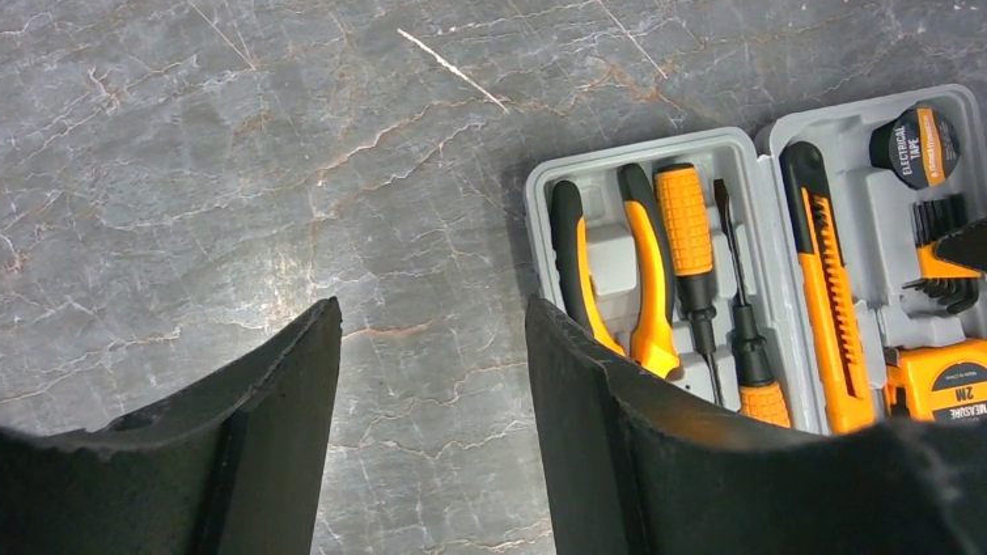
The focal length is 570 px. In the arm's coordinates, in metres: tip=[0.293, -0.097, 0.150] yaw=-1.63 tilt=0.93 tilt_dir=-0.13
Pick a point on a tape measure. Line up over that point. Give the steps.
Tape measure: at (935, 390)
Spot straight below the gripper: (409, 292)
Offset right in the image ≈ 0.273 m
Offset up in the image ≈ -0.053 m
Image right, in the arm's axes = (cos(yaw), sin(yaw)) = (cos(-1.63), sin(-1.63)) = (-0.059, -0.998)
Image up, in the arm's axes = (-sin(yaw), cos(yaw)) = (0.998, -0.059)
Move = offset right · image right + offset up · image up = 0.273 · (-0.059, -0.998) + (-0.053) · (0.998, -0.059) = (-0.069, -0.269) m
New position = tip + move = (0.293, -0.097) + (-0.069, -0.269) = (0.224, -0.366) m
Distance to move = √((-0.069)² + (-0.269)²) = 0.278 m
Already lined up (within 0.02 m)? 0.278 ≥ 0.02, so no
